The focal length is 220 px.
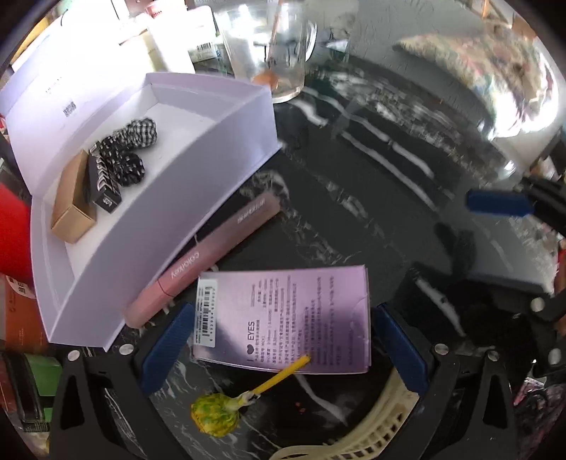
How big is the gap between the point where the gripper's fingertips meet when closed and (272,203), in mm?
58

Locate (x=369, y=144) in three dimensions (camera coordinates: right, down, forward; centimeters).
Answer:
(7.6, -8.2, 16.4)

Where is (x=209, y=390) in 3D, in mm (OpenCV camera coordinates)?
(-44, 92, 103)

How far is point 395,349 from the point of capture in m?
0.081

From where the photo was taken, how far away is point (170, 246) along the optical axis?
131 mm

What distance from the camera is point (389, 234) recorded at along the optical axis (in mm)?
132

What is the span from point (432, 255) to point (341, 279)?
0.247ft

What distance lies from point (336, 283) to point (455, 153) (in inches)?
7.70

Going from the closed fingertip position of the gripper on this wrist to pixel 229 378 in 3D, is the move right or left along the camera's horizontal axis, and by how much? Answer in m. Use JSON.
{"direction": "left", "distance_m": 0.031}

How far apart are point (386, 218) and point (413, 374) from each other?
10.4 cm

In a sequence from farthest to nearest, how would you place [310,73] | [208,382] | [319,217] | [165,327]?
[310,73] > [319,217] > [208,382] > [165,327]

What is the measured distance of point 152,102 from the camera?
21.8 centimetres

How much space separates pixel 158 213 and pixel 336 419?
0.517 feet

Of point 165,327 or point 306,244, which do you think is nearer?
point 165,327

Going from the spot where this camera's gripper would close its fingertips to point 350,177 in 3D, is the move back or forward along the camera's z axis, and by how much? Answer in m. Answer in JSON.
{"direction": "forward", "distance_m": 0.021}

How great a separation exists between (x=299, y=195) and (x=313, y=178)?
0.061ft

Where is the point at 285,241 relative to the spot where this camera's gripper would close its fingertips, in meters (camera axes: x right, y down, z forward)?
(0.003, -0.034, 0.006)

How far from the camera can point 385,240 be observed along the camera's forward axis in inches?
5.16

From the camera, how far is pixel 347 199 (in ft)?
0.476

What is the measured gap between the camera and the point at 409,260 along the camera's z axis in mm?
124

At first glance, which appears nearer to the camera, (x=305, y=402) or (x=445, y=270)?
(x=305, y=402)

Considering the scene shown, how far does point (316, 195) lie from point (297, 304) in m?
0.078

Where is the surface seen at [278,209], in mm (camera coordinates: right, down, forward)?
(-2, -19, 140)

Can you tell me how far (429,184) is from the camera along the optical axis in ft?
0.478

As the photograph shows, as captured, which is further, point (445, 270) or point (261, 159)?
point (261, 159)

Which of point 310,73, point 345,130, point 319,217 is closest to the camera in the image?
point 319,217

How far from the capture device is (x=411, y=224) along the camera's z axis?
0.134 metres
